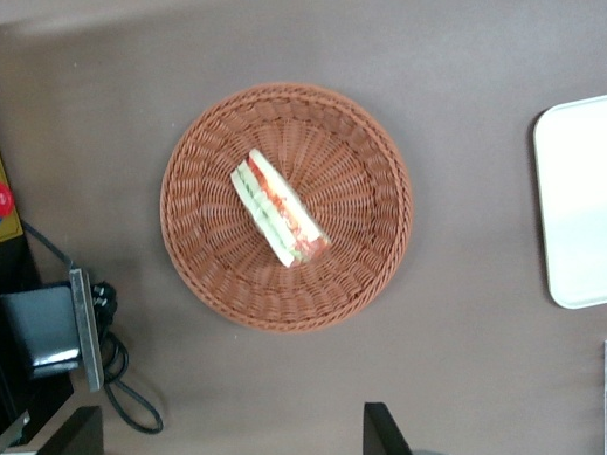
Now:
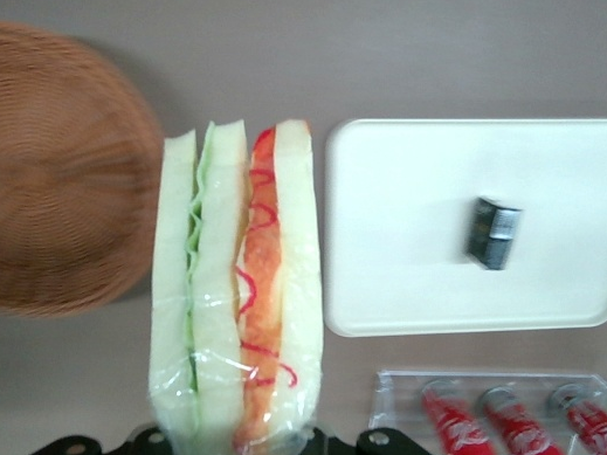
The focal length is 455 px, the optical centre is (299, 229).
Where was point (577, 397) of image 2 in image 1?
out of view
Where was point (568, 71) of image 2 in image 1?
out of view
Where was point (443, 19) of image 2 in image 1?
out of view
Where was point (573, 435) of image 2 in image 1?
out of view
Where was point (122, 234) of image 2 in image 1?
[362, 245]
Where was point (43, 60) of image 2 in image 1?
[295, 107]
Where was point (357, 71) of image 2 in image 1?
[548, 65]
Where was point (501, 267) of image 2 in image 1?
out of view
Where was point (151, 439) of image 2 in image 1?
on the gripper
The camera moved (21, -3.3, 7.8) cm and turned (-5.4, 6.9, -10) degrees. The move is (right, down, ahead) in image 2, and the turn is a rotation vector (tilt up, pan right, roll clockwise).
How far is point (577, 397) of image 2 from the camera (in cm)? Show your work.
In image 1: out of view, so can't triangulate
Depth ≈ 62.8 cm
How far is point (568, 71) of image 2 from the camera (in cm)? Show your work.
In image 1: out of view, so can't triangulate
Depth ≈ 50.2 cm
